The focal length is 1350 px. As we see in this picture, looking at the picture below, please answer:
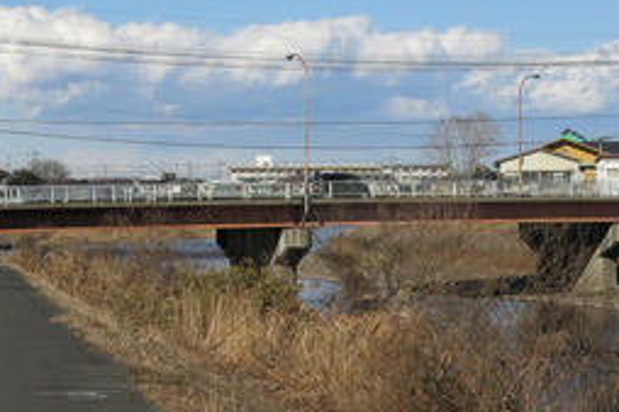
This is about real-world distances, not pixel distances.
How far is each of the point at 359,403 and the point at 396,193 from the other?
4797cm

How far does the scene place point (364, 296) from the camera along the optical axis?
3431 cm

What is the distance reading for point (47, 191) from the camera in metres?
58.5

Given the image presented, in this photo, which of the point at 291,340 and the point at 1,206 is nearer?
the point at 291,340

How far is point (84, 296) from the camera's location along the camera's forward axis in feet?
109

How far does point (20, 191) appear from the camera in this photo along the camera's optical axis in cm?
5862

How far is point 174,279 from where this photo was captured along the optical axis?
34279 millimetres

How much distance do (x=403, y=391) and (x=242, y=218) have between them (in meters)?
44.9

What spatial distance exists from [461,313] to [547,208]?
142 ft

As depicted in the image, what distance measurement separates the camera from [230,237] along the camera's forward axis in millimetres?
66899

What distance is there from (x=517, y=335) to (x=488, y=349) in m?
2.45

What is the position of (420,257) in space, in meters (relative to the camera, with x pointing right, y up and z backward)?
(4.41, -2.03, -53.35)

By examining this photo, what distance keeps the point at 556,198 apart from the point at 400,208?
8.24 m

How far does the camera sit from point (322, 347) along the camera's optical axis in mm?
20040

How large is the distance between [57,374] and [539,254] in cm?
5243

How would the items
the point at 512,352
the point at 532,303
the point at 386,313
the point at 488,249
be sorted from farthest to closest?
1. the point at 488,249
2. the point at 532,303
3. the point at 386,313
4. the point at 512,352

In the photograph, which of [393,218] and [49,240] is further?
[49,240]

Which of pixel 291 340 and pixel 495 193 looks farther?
pixel 495 193

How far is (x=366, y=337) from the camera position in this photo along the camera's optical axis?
1929 cm

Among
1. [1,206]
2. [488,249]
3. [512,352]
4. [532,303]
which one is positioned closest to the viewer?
[512,352]

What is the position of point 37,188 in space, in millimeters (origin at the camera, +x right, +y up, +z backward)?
(-11620, 738, -58578)

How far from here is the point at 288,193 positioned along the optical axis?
62.2 m

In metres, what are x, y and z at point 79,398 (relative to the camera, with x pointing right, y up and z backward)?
(-2.63, -2.21, -15.70)
